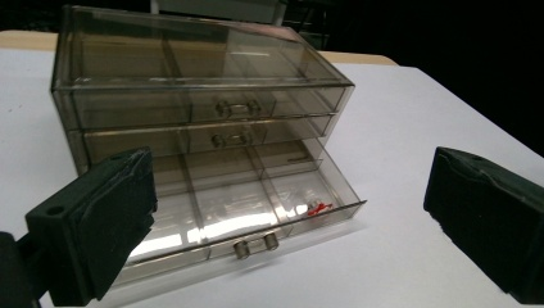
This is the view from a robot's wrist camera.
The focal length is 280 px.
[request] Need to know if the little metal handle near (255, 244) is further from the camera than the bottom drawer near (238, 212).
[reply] no
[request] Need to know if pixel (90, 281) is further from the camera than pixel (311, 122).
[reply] no
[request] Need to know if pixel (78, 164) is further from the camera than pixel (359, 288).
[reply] no
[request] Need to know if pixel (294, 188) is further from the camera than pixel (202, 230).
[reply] yes
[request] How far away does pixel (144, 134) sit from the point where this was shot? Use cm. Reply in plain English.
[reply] The camera is 20.8 cm from pixel (144, 134).
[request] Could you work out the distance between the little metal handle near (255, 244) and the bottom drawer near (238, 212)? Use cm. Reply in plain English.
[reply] roughly 4.2 cm
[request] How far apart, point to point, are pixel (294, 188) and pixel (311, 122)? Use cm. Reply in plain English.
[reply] Looks like 7.0 cm.
